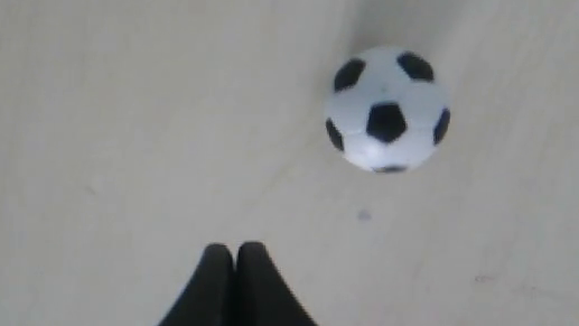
> I'm curious how wide the ball is. Give it in millimeters.
31 millimetres.
